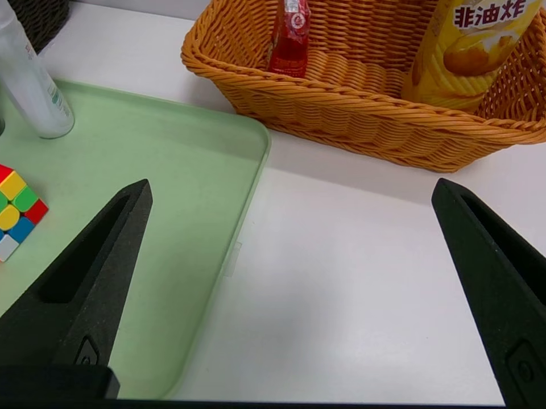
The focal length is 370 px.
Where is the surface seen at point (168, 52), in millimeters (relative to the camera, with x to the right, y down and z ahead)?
(-128, -185, 447)

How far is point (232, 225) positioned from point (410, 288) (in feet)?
0.495

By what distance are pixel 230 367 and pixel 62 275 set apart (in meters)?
0.194

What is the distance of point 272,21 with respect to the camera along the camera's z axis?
420mm

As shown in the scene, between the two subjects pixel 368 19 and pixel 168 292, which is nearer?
pixel 168 292

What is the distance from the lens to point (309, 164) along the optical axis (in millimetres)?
359

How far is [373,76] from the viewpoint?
40.8cm

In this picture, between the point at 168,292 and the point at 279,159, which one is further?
the point at 279,159

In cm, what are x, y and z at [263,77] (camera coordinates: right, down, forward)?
(-0.8, -9.7, 28.3)

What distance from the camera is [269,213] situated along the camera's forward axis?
32.5cm

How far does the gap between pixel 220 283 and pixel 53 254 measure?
140 millimetres

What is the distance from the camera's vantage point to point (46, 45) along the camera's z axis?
45.5 centimetres

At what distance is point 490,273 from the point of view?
9.3cm

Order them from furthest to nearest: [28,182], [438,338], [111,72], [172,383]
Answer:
[111,72], [28,182], [438,338], [172,383]

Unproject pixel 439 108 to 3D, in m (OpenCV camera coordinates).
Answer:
(0.118, -0.068, 0.266)

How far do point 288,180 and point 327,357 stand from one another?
15.9 cm

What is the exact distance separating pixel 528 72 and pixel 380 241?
0.610ft

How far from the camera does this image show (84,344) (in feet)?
0.241

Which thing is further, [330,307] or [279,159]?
[279,159]

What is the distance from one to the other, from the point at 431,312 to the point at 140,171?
0.276 meters

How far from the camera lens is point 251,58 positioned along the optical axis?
0.405 meters

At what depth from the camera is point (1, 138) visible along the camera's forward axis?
36.5cm

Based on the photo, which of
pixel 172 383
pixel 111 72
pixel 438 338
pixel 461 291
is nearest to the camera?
pixel 172 383
